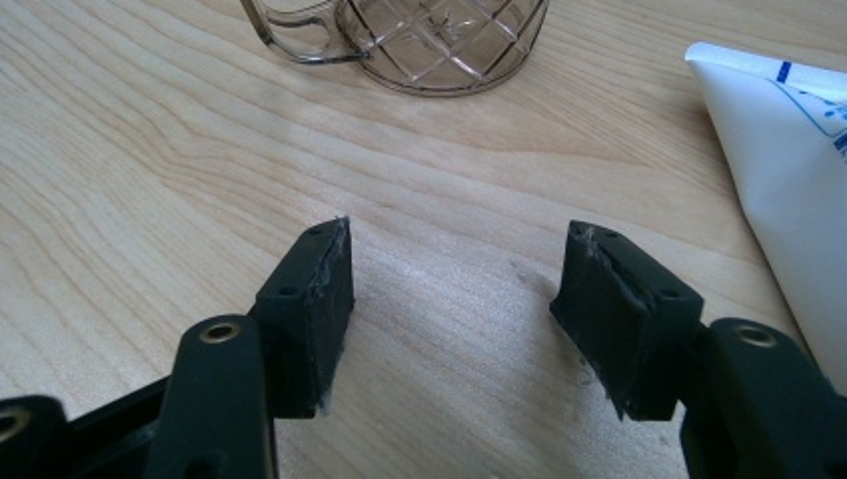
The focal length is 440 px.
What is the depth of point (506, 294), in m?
0.109
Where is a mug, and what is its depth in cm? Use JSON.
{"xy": [436, 46], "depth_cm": 12.5}
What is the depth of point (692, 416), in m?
0.065
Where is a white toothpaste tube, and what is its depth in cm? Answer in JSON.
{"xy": [774, 98], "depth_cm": 11.0}
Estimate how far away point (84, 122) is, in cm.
13.8
